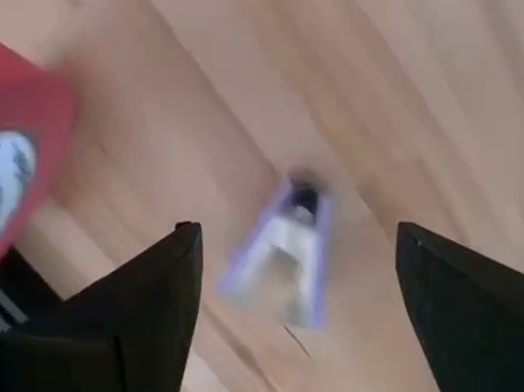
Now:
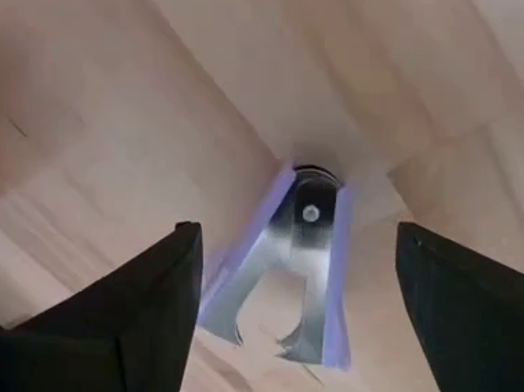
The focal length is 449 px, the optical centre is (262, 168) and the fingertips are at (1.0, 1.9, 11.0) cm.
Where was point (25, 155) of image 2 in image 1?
[105, 168]
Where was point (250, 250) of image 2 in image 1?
[258, 241]
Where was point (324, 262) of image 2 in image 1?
[311, 252]
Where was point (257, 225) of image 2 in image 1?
[263, 223]
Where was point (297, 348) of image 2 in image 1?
[291, 311]
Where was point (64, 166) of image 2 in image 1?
[130, 177]
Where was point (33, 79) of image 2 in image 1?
[119, 114]
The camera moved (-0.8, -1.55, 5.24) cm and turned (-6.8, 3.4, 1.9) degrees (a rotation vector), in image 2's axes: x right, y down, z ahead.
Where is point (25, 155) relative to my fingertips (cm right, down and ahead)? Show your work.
In image 1: (105, 168)
Lens distortion: small
Without the rotation = (105, 168) rotated by (6.8, -3.4, -1.9) degrees = (72, 120)
Shift in x = 72 - 25 = 47 px
Pixels from centre = 72 - 262 = -190 px
Depth = (focal length * move right - pixels from centre * move ahead) / shift = (449 * (-0.8) - (-190) * 5.24) / 47 = (-359.2 - (-995.6)) / 47 = 636.4 / 47 = 13.5 cm
Right of the camera = (x - centre x) * depth / focal length = (25 - 262) * 13.5 / 449 = -7.1 cm
Down from the camera = (y - centre y) * depth / focal length = (155 - 168) * 13.5 / 449 = -0.4 cm
Offset = (right, down, depth) - fingertips = (-7.1, -0.4, 13.5) - (1.0, 1.9, 11.0) = (-8.1, -2.3, 2.5) cm
Between the fingers? no
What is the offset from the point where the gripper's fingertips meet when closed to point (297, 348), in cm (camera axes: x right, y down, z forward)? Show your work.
In image 1: (291, 311)
Lens distortion: small
Without the rotation = (291, 311) rotated by (6.8, -3.4, -1.9) degrees = (268, 253)
Shift in y = 253 - 348 = -95 px
Pixels from centre = 253 - 168 = 85 px
Depth = (focal length * move down - pixels from centre * move ahead) / shift = (449 * (-1.55) - 85 * 5.24) / (-95) = (-695.95 - 445.4) / (-95) = -1141.35 / (-95) = 12.0 cm
Right of the camera = (x - centre x) * depth / focal length = (297 - 262) * 12.0 / 449 = 0.9 cm
Down from the camera = (y - centre y) * depth / focal length = (348 - 168) * 12.0 / 449 = 4.8 cm
Offset = (right, down, depth) - fingertips = (0.9, 4.8, 12.0) - (1.0, 1.9, 11.0) = (-0.1, 2.9, 1.0) cm
Between the fingers? no
